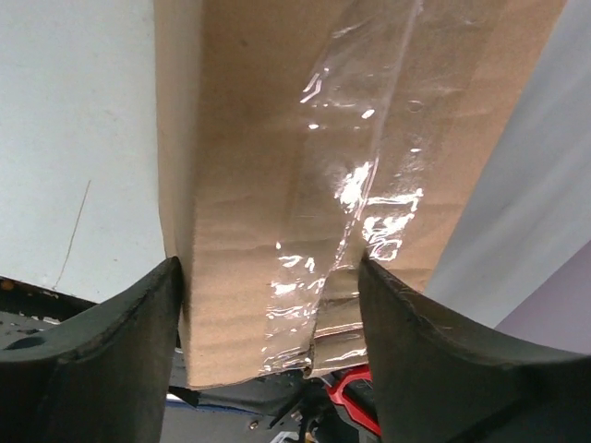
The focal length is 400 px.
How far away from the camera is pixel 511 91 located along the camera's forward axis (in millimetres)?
117

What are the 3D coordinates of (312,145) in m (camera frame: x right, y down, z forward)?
(0.004, -0.020, 0.103)

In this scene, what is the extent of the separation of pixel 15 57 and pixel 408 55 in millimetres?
156

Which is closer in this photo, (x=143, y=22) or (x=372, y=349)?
(x=372, y=349)

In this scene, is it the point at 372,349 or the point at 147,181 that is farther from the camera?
the point at 147,181

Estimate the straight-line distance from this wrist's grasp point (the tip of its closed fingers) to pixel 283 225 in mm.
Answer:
36

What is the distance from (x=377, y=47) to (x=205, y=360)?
116mm

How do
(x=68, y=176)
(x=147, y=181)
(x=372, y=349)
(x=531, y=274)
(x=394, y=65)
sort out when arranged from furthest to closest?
(x=531, y=274)
(x=147, y=181)
(x=68, y=176)
(x=372, y=349)
(x=394, y=65)

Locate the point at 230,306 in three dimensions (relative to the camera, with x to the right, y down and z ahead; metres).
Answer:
(-0.022, 0.028, 0.131)

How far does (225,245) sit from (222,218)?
0.41 inches

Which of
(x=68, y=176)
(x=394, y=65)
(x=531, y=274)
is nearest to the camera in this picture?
(x=394, y=65)

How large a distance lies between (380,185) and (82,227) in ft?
0.563

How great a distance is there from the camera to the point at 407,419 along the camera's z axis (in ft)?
0.308

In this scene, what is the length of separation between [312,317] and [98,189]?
135mm

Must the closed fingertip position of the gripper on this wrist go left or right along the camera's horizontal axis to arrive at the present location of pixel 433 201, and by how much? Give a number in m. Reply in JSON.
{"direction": "right", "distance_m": 0.055}

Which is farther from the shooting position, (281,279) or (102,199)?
(102,199)

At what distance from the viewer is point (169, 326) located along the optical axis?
118 mm

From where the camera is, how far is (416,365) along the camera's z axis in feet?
0.288

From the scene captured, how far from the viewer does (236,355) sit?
0.485 feet

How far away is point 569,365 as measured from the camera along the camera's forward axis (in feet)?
0.145

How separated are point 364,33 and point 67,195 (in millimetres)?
175

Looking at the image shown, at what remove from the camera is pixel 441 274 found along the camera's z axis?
468 millimetres

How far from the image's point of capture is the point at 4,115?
0.544 feet

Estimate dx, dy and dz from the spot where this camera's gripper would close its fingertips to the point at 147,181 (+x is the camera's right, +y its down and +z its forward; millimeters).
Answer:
(-74, -40, 68)

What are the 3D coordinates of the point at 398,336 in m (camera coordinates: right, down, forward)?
(0.026, 0.029, 0.100)

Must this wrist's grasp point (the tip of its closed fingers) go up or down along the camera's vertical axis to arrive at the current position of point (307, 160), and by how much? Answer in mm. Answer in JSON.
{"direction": "up", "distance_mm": 34}

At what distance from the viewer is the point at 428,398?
0.265 ft
